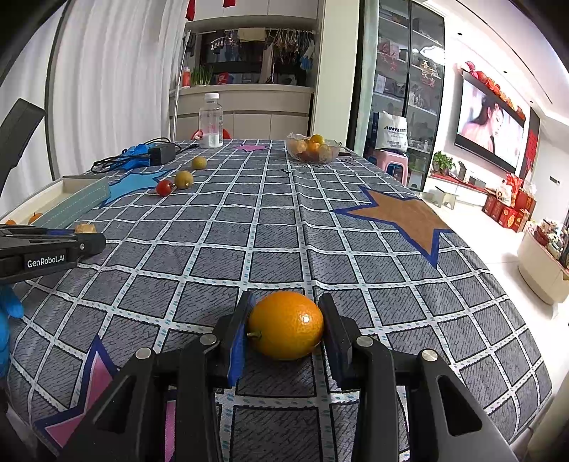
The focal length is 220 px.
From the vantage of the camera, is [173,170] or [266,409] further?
[173,170]

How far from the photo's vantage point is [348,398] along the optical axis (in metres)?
0.08

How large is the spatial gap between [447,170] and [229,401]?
2.89m

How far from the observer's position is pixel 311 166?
0.42 meters

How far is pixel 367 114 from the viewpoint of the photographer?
1369 millimetres

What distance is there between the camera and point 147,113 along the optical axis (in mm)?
1113

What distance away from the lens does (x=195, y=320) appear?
0.11 meters

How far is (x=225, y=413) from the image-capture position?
72mm

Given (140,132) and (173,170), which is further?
(140,132)

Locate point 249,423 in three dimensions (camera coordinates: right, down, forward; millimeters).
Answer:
(-16, 77, 70)

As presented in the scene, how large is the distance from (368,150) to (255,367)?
187.1cm

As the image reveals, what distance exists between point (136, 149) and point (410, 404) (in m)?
0.65

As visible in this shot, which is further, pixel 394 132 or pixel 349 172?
pixel 394 132

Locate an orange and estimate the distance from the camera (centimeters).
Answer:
(286, 325), 8.8 centimeters

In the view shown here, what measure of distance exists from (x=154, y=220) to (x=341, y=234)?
0.634 ft

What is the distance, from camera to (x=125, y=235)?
0.573 feet

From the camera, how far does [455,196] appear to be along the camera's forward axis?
6.256 feet

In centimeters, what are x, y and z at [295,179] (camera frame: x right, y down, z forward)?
(1.3, -9.8, 32.7)
